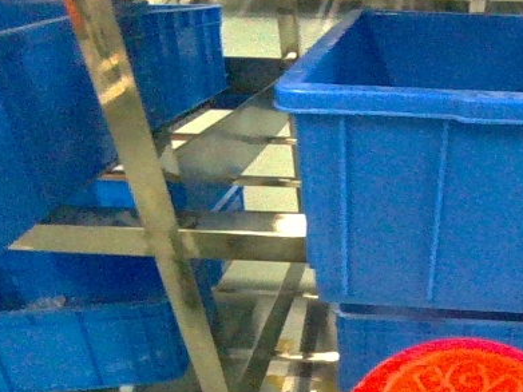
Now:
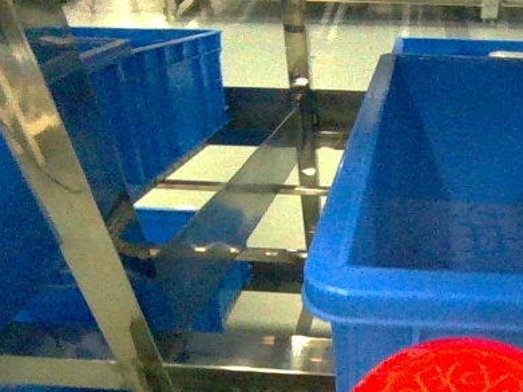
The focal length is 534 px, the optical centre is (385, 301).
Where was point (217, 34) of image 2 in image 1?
[217, 8]
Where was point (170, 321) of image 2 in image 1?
[183, 203]
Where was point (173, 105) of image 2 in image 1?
[181, 64]
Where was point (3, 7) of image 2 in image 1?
out of view
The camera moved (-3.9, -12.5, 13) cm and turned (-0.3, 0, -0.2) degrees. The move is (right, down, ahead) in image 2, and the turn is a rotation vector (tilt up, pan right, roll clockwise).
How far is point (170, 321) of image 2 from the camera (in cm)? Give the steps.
Same point in image 1: (183, 203)
Lens distortion: small
Without the rotation = (183, 203) rotated by (0.3, 0, 0.2) degrees = (183, 199)
Shift in y = 199 − 321 = -122 px
Pixels from centre = 199 − 301 = -102 px
Depth = (focal length × move down − pixels from centre × move ahead) ÷ shift = (534 × (-12.5) − (-102) × 13) ÷ (-122) = (-6675 − (-1326)) ÷ (-122) = -5349 ÷ (-122) = 43.8 cm
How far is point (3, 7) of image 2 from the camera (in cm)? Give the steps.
Same point in image 1: out of view, so can't triangulate
Depth by eye ≈ 24.2 cm
